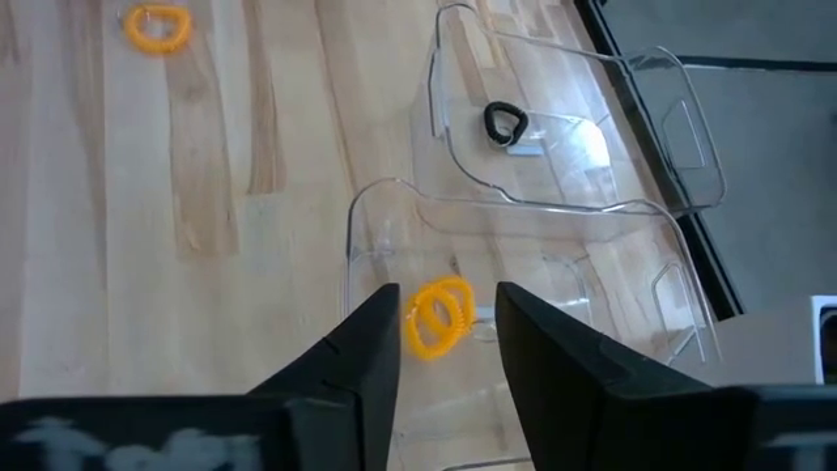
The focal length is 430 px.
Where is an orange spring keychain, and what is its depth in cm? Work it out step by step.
Location: (440, 292)
Endpoints: (408, 346), (469, 285)
Span in pixels = √((469 - 408)² + (346 - 285)²) = 86 px
Physical span ≈ 7.1 cm
Depth = focal length · physical span / span in pixels = 430 · 7.1 / 86 = 35.5 cm
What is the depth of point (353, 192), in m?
0.371
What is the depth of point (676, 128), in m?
0.490
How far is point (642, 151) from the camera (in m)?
0.499
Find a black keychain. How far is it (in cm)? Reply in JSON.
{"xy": [498, 106], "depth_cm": 44.4}
